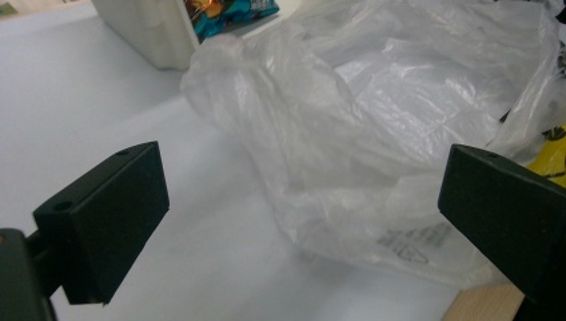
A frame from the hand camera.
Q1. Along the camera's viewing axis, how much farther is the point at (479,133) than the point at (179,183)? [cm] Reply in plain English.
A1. About 4.8 cm.

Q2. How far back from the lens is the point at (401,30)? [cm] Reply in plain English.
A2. 33.7 cm, roughly.

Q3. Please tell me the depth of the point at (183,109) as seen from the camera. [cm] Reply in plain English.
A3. Approximately 25.3 cm.

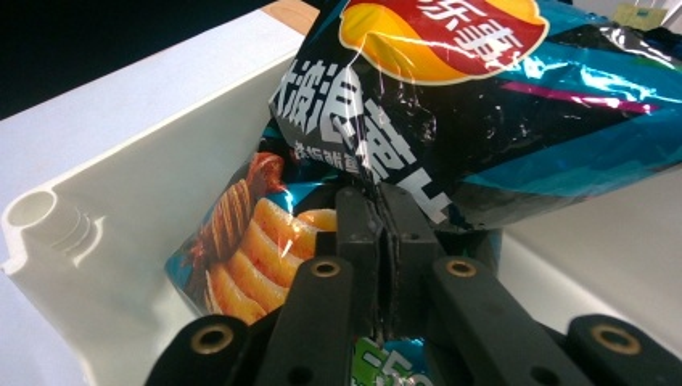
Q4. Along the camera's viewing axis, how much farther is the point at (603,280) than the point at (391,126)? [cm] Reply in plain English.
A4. About 6.7 cm.

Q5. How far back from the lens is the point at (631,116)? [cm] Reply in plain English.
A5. 8.4 cm, roughly.

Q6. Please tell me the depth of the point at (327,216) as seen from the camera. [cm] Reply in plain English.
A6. Approximately 9.5 cm.

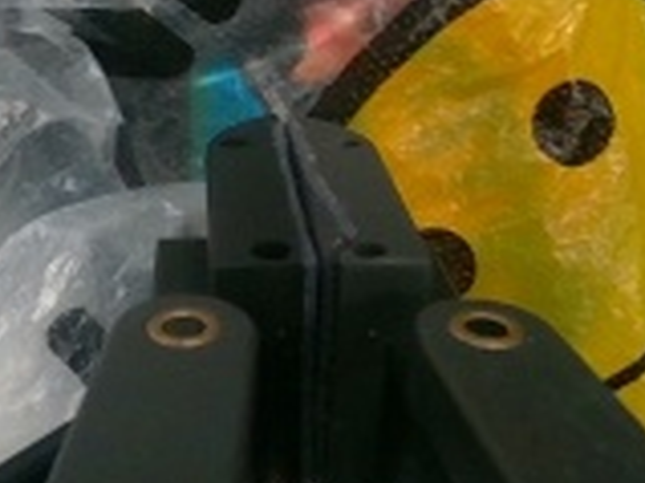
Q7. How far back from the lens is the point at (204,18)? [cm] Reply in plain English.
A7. 14.6 cm, roughly.

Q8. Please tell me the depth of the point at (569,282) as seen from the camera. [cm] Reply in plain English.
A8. Approximately 14.3 cm.

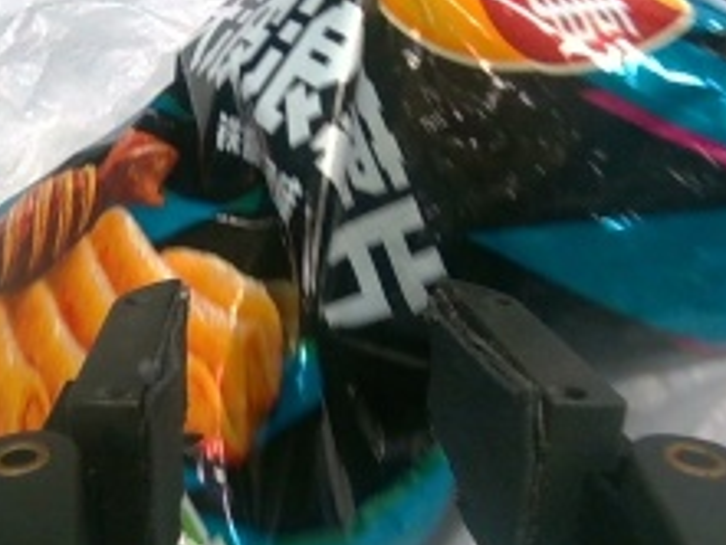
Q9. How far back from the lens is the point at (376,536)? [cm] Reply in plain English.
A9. 11.2 cm, roughly.

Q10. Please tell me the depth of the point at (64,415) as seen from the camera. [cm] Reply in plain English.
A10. Approximately 6.7 cm.

